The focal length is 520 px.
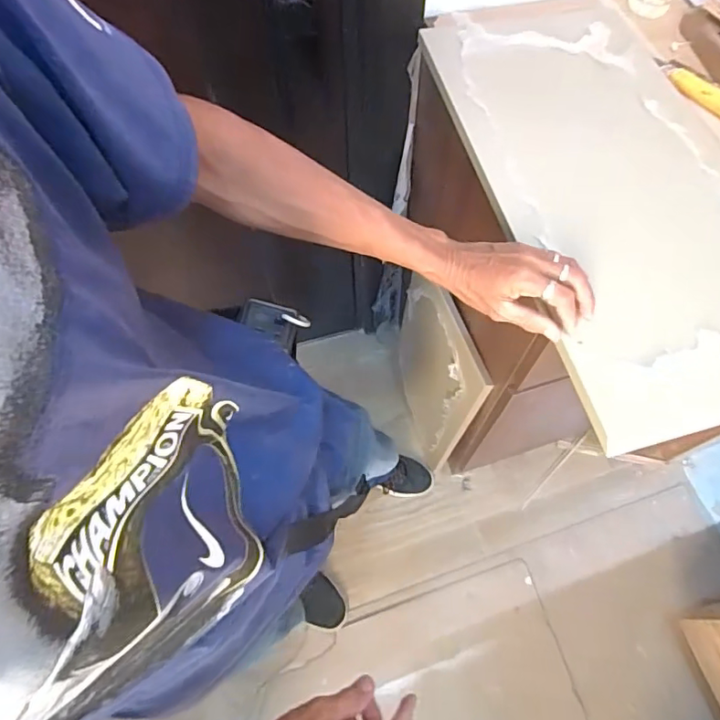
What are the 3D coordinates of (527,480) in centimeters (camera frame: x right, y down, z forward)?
(47.6, 33.1, 144.1)

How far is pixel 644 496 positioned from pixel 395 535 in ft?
2.282

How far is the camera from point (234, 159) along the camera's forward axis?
1.275 ft

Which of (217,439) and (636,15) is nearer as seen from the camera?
(217,439)

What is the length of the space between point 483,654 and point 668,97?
1.238 m

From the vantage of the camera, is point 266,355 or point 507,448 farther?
point 507,448

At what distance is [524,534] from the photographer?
4.523 ft

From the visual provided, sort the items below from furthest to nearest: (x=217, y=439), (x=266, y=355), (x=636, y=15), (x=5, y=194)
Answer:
1. (x=636, y=15)
2. (x=266, y=355)
3. (x=217, y=439)
4. (x=5, y=194)

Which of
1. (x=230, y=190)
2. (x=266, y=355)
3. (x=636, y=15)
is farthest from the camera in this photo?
(x=636, y=15)

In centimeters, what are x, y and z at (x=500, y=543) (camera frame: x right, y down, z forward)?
(37.5, 47.5, 137.1)

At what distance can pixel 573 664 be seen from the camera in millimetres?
1230

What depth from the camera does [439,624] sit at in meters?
1.257

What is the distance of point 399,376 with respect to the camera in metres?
1.572

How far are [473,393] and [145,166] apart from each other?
0.877 metres

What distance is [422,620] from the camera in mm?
1268

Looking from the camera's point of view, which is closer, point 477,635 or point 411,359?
point 477,635

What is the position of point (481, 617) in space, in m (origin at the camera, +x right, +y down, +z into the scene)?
(0.297, 0.604, 1.260)

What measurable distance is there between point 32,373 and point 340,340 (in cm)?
148.2

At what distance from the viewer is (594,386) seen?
0.469m

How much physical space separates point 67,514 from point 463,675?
1.296 m

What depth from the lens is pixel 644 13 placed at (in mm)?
780

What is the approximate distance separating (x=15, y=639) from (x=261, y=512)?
190 millimetres

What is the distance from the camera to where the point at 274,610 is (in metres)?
0.501
